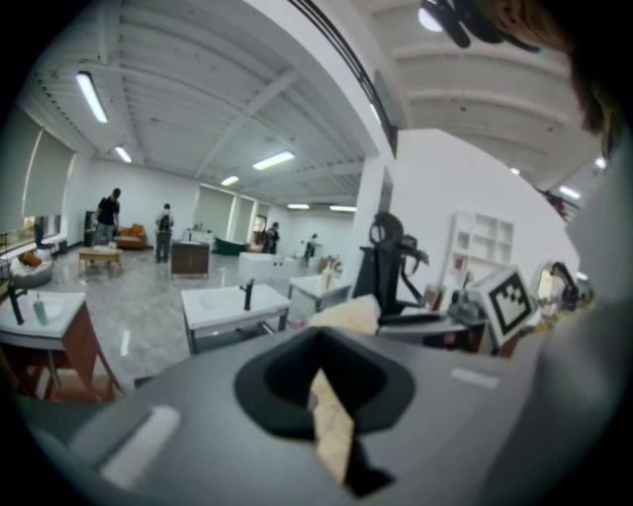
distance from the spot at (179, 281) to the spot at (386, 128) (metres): 5.17
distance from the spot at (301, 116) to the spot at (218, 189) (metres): 4.27
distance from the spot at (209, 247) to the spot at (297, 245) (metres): 3.87
